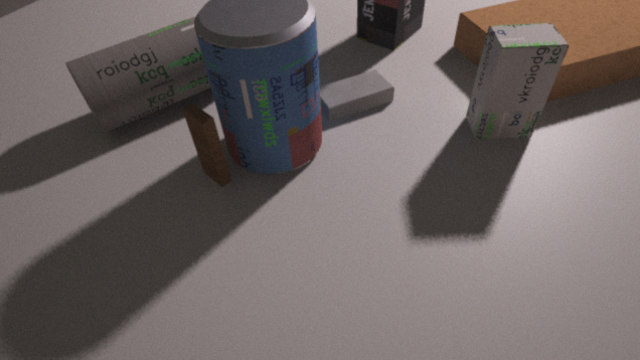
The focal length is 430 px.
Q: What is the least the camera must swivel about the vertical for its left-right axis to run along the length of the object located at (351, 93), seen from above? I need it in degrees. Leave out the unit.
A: 25
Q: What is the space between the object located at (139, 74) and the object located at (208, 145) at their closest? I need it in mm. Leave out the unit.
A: 74
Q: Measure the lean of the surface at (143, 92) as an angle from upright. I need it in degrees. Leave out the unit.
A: 8
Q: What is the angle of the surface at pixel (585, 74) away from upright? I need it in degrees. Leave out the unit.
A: 0
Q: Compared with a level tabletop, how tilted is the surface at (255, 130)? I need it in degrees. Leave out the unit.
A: 90
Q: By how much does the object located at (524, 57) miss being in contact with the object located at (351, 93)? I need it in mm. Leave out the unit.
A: 61
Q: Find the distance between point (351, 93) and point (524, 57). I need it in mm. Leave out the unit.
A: 131
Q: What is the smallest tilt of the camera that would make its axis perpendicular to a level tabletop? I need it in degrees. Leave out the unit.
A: 43
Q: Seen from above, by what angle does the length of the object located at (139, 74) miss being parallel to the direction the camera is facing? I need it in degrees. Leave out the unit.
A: 56
